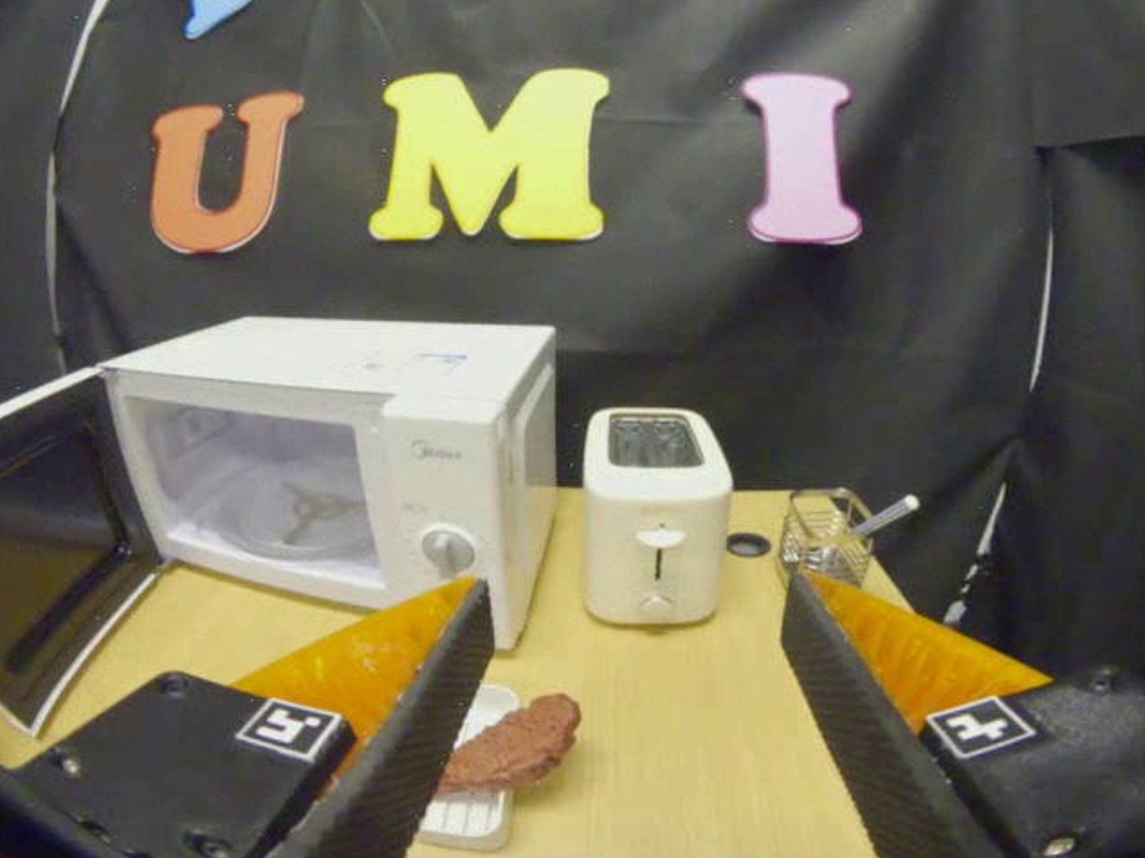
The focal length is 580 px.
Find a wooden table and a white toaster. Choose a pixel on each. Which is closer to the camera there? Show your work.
Wooden table: at (702, 779), depth ≈ 28.4 cm
White toaster: at (655, 516), depth ≈ 45.8 cm
Depths: 28.4 < 45.8
Closer: wooden table
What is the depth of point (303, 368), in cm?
44.5
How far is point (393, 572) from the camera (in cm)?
41.0
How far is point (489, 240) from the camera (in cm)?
82.7
